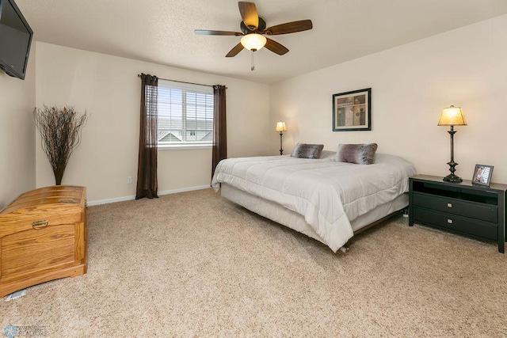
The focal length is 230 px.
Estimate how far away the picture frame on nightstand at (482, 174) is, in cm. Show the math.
Opposite edges: (484, 164), (480, 185)
True size ≈ 22.6 cm
Apparent size = sqrt((484 - 480)^2 + (185 - 164)^2) = 21 px
Distance = focal length * true size / apparent size = 230 * 22.6 / 21 = 247.5 cm
